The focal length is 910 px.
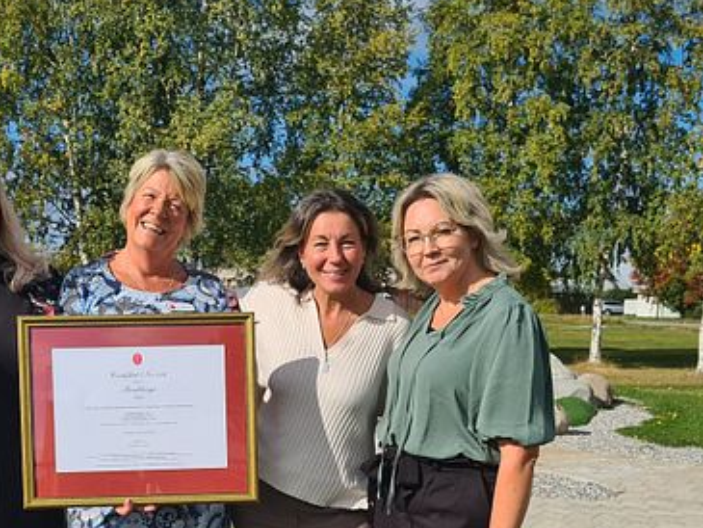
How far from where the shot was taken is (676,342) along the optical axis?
44.3 meters

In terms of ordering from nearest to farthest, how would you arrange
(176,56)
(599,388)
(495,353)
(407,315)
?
1. (495,353)
2. (407,315)
3. (599,388)
4. (176,56)

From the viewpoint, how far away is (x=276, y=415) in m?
2.98

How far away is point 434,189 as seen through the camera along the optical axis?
288cm

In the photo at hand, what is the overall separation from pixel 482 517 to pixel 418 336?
1.93 ft

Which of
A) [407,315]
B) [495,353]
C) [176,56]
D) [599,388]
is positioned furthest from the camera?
[176,56]

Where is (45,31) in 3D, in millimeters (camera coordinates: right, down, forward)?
(-8948, -6802, 25959)

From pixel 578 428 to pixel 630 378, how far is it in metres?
11.4

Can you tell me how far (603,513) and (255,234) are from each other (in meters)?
18.4

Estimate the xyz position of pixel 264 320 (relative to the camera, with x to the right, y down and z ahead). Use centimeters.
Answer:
(-30, 20, 311)

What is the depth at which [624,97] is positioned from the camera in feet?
94.6

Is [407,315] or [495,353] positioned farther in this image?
[407,315]

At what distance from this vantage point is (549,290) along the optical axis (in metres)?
32.6

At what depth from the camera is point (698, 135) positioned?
27724 mm

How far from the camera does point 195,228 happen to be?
123 inches

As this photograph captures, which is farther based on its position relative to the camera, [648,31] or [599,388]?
[648,31]

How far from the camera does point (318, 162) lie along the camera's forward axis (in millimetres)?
27852

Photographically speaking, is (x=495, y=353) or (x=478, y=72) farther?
(x=478, y=72)

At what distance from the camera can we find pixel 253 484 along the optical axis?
274 centimetres

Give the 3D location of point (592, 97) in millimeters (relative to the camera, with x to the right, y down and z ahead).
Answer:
(7169, -5001, 28938)

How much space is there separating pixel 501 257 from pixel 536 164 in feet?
83.9

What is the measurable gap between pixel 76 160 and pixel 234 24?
6133 mm

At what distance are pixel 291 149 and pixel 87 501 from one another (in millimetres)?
25853
